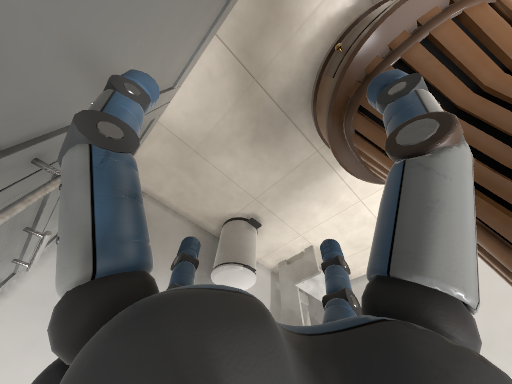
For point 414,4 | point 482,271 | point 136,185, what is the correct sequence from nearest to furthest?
point 136,185, point 414,4, point 482,271

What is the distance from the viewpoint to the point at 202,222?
4.280ft

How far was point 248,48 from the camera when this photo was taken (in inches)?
29.11

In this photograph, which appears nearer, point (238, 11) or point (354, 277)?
point (238, 11)

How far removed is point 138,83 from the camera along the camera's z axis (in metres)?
0.108

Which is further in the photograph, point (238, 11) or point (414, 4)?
point (238, 11)

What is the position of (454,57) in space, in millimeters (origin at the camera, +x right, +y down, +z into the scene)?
(461, -312, 444)

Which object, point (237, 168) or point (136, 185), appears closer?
point (136, 185)

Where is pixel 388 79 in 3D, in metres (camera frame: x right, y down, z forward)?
(0.074, -0.062, 0.106)

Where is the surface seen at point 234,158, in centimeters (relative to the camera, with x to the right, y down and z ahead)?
(-11.4, -17.8, 101.6)

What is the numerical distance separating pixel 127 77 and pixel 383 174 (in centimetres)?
69.6

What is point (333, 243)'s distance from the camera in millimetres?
204

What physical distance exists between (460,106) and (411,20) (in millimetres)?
248

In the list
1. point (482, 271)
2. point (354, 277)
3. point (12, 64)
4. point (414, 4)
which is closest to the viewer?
point (12, 64)

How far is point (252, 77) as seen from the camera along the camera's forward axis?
2.611 feet

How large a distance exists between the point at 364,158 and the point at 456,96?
24.7cm

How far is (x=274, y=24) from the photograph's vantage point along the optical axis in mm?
696

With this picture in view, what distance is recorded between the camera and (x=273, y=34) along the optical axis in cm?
71.3

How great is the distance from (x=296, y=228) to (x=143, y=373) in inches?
52.92

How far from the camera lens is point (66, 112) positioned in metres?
0.267

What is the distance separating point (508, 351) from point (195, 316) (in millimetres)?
1723

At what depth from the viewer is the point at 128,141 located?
0.077 m

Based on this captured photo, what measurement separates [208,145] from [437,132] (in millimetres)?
986
